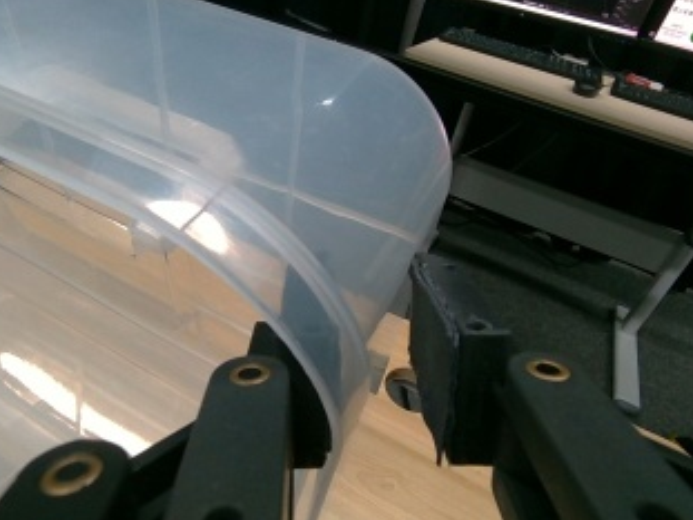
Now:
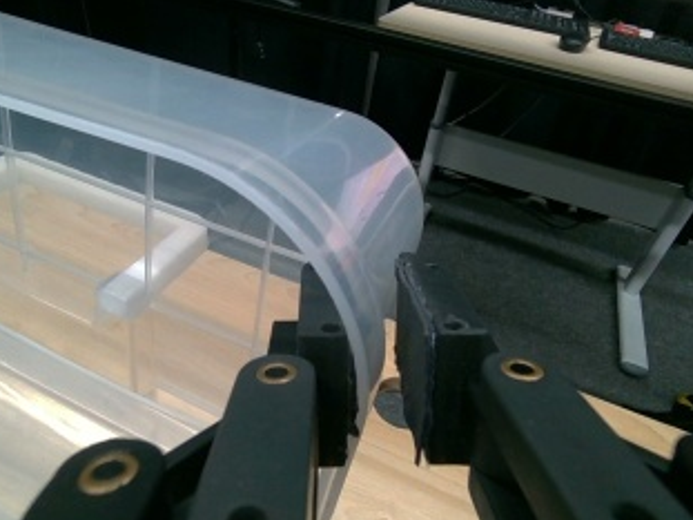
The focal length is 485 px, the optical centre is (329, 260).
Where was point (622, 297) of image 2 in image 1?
[619, 337]
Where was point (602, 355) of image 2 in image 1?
[596, 391]
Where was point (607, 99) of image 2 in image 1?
[615, 142]
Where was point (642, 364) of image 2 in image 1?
[635, 403]
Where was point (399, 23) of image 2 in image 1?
[423, 55]
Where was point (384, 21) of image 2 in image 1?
[409, 52]
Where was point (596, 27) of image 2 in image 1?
[609, 76]
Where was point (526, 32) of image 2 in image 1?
[543, 74]
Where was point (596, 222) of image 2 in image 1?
[597, 262]
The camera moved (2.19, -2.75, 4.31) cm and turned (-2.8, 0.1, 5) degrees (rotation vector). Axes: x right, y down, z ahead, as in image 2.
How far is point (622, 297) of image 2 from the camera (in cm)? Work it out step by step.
In image 1: (619, 337)
Lens distortion: small
Corrected for the turn = (619, 337) rotated by (2.8, -0.1, -5) degrees = (621, 288)
Shift in y = 288 - 297 = -9 px, too small to triangulate
Depth by eye ~ 148.9 cm
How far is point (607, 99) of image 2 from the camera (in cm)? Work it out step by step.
In image 1: (615, 142)
Lens distortion: small
Corrected for the turn = (615, 142) rotated by (2.8, -0.1, -5) degrees = (605, 92)
Shift in y = 92 - 99 = -7 px, too small to triangulate
Depth by eye ~ 87.5 cm
